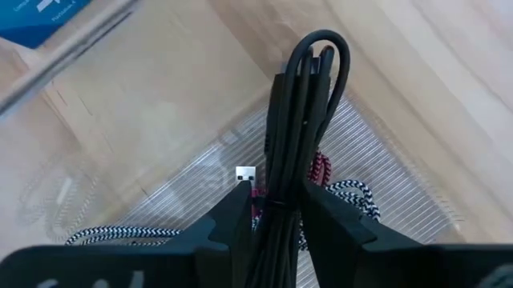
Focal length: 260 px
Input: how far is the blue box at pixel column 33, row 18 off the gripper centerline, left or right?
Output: About 133 mm to the left, I think.
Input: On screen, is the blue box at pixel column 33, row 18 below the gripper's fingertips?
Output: No.
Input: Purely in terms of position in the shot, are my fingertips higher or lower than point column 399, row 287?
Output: The fingertips are higher in the shot.
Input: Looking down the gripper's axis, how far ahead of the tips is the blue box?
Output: Around 61 mm forward.
